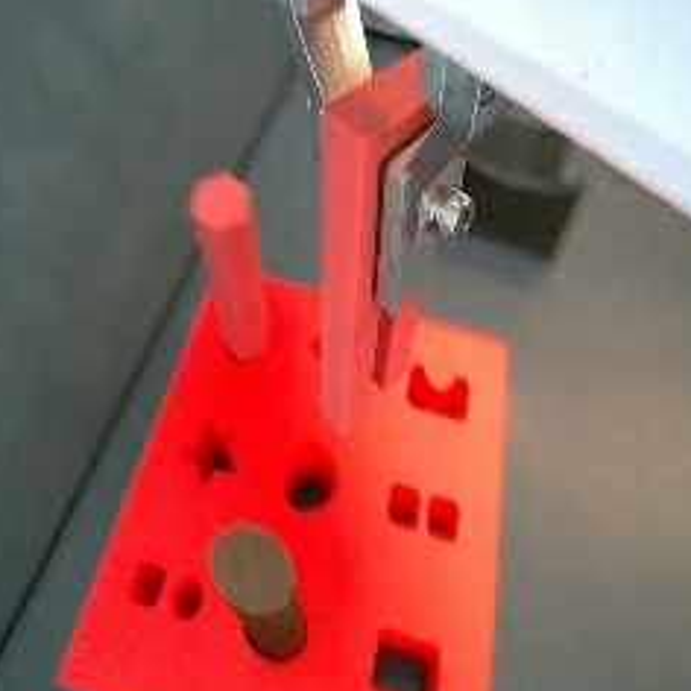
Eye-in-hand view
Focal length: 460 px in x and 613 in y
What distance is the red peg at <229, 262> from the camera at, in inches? 10.5 inches
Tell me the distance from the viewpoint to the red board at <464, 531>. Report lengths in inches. 11.1 inches
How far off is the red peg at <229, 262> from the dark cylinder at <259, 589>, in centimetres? 14.6 centimetres
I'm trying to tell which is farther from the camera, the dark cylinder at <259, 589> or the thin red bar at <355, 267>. The dark cylinder
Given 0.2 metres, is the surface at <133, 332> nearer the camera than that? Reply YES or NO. NO
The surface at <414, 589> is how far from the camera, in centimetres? 26.7 centimetres
